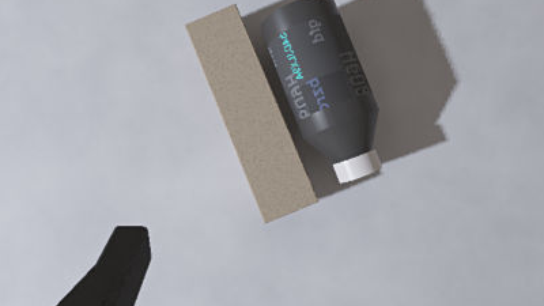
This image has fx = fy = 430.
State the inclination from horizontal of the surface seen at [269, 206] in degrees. 0
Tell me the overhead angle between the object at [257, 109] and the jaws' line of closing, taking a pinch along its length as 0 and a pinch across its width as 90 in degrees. 67
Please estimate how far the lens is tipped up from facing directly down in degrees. 2
